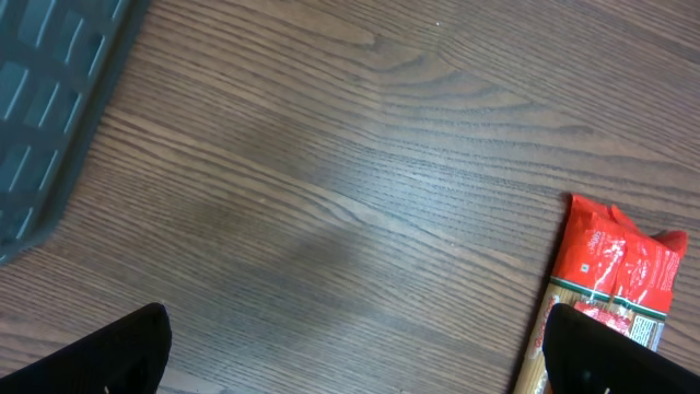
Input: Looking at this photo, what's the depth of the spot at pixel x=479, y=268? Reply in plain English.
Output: The spot at pixel x=479, y=268 has a depth from the camera of 272 millimetres.
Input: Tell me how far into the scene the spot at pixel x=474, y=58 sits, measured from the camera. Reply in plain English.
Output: The picture puts the spot at pixel x=474, y=58 at a depth of 273 millimetres.
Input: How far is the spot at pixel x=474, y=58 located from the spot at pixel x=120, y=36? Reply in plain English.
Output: The segment joining the spot at pixel x=474, y=58 and the spot at pixel x=120, y=36 has a length of 253 millimetres.
